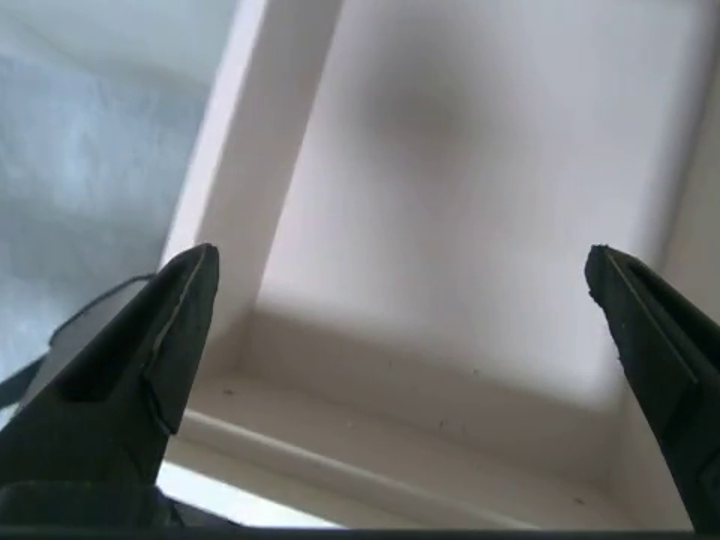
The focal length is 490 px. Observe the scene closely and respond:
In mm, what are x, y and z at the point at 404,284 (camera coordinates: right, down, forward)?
(38, 12, 421)

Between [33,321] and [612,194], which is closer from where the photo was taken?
[612,194]

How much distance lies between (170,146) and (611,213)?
726mm

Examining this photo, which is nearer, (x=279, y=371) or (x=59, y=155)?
(x=279, y=371)

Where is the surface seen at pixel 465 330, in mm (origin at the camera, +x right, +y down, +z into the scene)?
(89, 51, 410)

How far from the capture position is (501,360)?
1.323 feet

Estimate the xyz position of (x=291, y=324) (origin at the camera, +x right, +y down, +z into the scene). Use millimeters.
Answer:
(-59, 48, 430)

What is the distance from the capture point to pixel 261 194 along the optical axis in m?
0.381

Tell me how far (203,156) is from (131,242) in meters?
0.646

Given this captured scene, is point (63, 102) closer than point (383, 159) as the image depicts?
No

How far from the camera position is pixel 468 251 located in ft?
1.372

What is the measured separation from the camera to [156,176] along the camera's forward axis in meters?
0.864

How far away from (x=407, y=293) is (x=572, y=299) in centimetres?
13.6

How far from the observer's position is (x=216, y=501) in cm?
23.8

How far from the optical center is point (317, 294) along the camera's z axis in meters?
0.428

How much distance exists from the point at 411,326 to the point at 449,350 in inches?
1.46

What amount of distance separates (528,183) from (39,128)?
89.8 cm

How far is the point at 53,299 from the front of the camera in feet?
2.949

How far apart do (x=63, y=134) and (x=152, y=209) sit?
22.5 centimetres

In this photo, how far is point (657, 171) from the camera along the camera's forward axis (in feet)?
1.297

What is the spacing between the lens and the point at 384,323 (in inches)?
16.50
